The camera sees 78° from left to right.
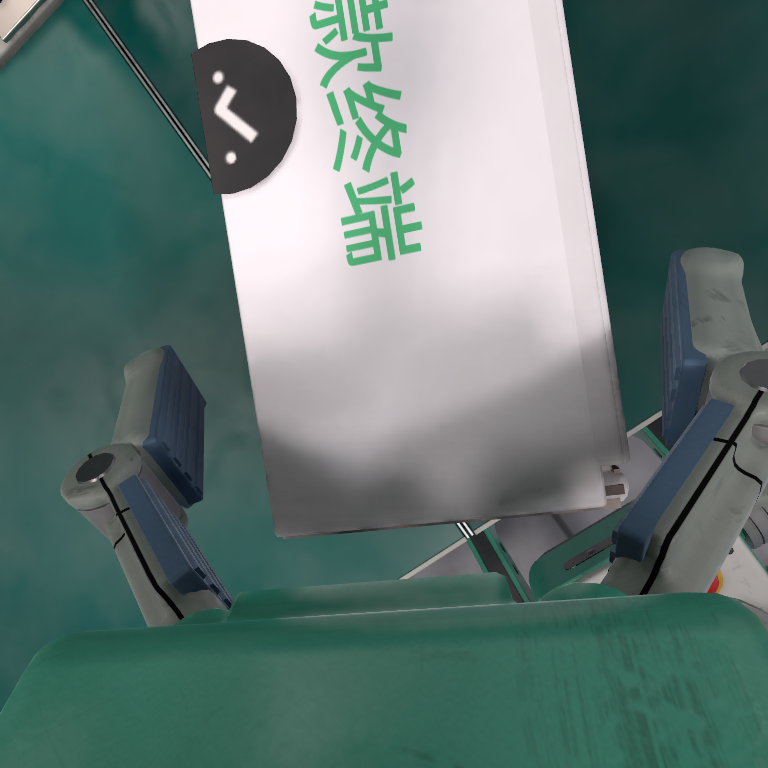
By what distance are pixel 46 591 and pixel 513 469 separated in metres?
0.264

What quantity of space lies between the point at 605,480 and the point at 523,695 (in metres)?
0.077

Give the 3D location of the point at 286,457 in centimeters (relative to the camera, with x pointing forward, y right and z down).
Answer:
(11.3, -2.3, 1.8)

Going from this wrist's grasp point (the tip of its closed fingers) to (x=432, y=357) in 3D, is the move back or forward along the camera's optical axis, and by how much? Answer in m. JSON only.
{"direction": "back", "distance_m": 0.021}

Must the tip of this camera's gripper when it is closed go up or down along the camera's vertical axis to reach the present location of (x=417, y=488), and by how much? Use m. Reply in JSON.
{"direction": "down", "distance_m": 0.036}

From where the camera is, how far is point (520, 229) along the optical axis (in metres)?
0.101

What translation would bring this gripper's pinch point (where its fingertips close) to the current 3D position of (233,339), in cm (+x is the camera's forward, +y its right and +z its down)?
(9.4, -7.6, -0.8)

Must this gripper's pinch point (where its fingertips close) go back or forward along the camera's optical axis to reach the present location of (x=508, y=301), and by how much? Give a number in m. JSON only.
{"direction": "back", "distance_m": 0.024}

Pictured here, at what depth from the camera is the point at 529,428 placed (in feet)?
0.335

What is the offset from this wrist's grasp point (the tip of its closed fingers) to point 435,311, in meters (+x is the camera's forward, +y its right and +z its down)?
(-0.021, 0.006, -0.004)

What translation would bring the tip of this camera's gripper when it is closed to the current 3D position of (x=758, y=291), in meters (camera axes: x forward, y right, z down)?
(0.053, 0.137, -0.023)

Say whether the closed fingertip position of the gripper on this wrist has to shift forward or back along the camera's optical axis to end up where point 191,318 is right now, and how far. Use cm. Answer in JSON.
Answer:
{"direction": "forward", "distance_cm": 9.7}

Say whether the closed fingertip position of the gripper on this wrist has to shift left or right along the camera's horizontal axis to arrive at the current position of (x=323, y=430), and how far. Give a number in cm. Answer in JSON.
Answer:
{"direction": "left", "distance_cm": 2.0}

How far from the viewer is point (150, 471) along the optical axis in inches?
3.98

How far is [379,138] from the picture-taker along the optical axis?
106 millimetres

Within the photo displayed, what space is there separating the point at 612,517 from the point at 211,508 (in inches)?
22.08

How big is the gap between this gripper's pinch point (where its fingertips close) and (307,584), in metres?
0.146

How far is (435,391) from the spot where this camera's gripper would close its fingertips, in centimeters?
2.6

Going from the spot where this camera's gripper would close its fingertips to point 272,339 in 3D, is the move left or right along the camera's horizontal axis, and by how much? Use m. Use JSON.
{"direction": "left", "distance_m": 0.032}

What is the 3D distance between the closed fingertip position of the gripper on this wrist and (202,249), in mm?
141
